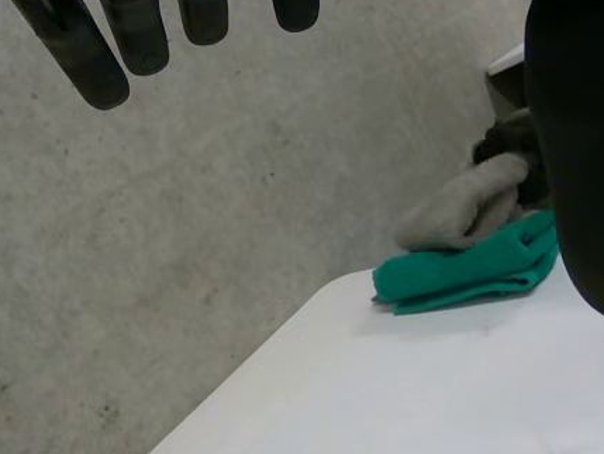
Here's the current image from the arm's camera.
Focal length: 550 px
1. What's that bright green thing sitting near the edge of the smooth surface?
It's a piece of cloth that has been folded up.
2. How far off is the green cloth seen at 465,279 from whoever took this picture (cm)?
62.5 centimeters
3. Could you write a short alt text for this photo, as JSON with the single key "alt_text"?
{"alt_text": "A folded green cloth and a fuzzy grey one by the edge of a white surface, above a speckled grey floor, with black gripper parts in view."}
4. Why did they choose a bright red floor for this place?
The floor isn't red; it's a dull grey with small dark specks.
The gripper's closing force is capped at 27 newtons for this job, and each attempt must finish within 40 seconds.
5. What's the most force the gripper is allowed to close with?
The gripper may close with at most 27 newtons of force.
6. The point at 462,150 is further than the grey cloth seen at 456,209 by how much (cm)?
59.7 centimeters
